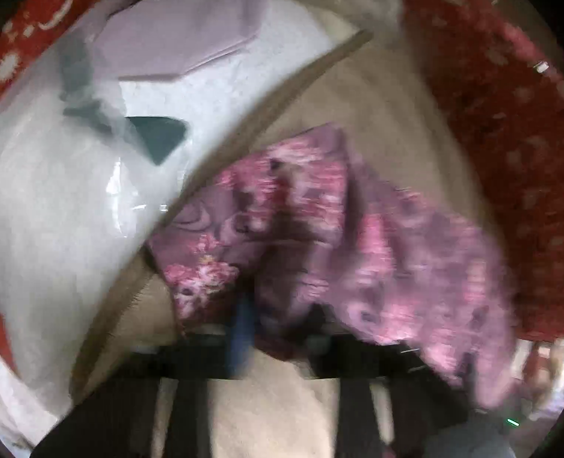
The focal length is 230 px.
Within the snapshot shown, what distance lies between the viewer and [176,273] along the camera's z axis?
0.307 ft

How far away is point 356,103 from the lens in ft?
0.472

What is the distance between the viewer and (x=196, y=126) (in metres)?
0.109

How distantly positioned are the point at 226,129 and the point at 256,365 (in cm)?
13.0

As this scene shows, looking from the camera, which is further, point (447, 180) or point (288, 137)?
point (447, 180)

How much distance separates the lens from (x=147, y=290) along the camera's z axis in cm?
9.4

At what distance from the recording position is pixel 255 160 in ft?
0.357

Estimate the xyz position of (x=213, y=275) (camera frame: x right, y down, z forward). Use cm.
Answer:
(-3.1, 2.1, 9.9)

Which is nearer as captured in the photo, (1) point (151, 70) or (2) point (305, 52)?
(1) point (151, 70)

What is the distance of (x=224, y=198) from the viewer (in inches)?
4.07

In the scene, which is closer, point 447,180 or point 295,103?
point 295,103

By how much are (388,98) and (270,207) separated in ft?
0.489

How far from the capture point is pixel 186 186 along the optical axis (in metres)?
0.105

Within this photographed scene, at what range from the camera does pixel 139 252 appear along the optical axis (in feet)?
0.312

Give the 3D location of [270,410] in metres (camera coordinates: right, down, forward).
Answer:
(-0.006, 0.111, 0.107)

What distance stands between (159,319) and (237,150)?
9.6 centimetres

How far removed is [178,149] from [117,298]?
0.084m
